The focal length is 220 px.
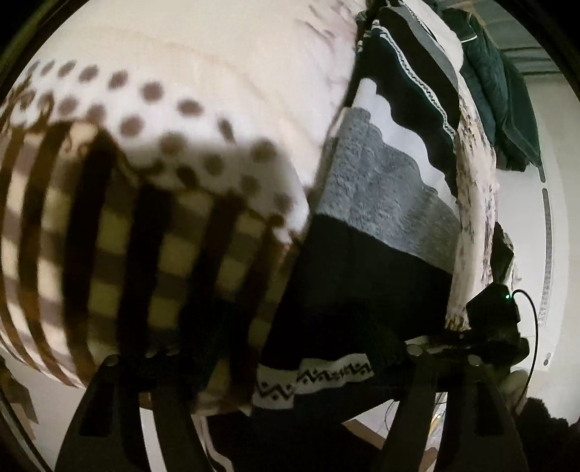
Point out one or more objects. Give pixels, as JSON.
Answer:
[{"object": "dark green garment", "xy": [500, 94]}, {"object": "small knit sweater", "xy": [381, 203]}, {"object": "bed blanket", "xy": [232, 73]}]

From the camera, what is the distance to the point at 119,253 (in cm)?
7.7

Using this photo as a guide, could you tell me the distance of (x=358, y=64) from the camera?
13.8 cm

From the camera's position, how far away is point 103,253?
72 millimetres
